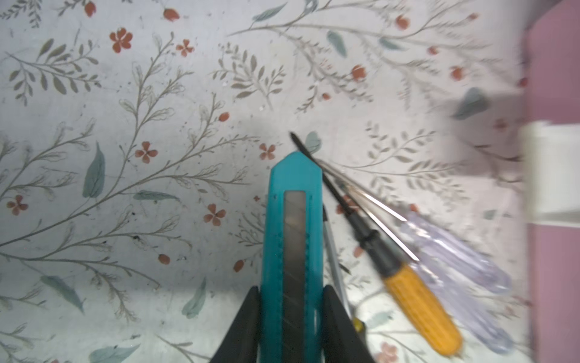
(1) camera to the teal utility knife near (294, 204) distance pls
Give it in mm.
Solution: 88
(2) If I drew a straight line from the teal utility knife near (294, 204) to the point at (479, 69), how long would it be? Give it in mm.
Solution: 185
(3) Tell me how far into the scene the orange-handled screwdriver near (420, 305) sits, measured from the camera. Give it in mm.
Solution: 122
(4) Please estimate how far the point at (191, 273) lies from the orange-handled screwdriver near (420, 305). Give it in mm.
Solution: 145
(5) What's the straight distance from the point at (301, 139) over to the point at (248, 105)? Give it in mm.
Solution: 45
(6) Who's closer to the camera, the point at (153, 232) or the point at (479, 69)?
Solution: point at (153, 232)
